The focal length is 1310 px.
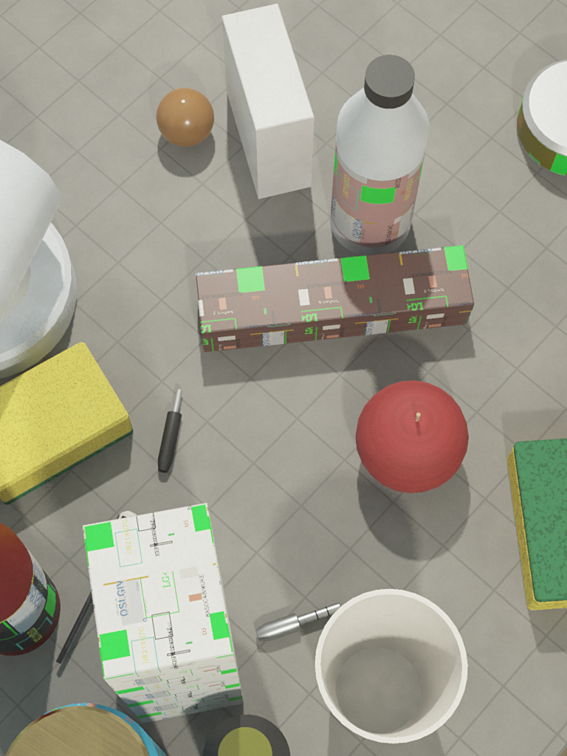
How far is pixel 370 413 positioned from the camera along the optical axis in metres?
0.845

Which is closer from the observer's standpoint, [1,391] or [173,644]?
[173,644]

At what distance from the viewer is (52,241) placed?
913 millimetres

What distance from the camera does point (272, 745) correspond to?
0.741 m

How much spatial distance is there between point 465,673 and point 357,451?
18.2 cm

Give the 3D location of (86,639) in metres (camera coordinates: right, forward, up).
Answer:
(-0.128, 0.849, -0.170)

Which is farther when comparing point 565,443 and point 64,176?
point 64,176

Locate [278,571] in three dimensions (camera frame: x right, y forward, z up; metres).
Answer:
(-0.003, 0.865, -0.128)

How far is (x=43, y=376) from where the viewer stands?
2.878 feet

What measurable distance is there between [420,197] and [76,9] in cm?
31.2

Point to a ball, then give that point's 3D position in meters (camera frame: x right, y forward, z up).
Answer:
(184,117), at (-0.071, 0.943, 0.188)

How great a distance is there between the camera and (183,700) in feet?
2.528

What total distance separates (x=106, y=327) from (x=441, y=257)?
9.49 inches

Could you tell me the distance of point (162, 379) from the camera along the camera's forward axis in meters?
0.913

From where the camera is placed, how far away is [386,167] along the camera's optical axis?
0.829 meters

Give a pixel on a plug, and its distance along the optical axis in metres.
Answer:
[170, 435], 0.888 metres

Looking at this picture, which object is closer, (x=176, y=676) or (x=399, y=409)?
(x=176, y=676)

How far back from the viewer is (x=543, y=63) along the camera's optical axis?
1.007 metres

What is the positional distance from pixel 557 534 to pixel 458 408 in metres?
0.103
